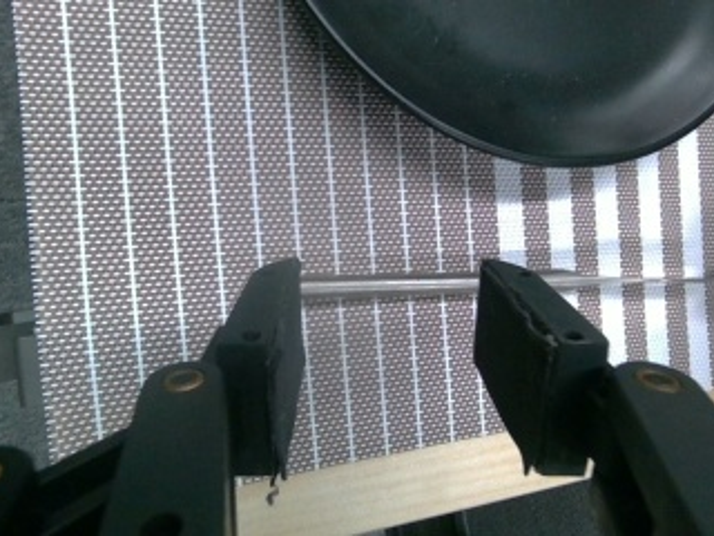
Which is nearer to us in this shot, pixel [503, 88] or pixel [585, 338]?
Pixel [585, 338].
How far away from the viewer does the thin silver metal utensil at [396, 286] sit? Give it in inches.
6.7 inches.
Which is at a greater distance from the camera, pixel [505, 132] or pixel [592, 271]?
Pixel [592, 271].
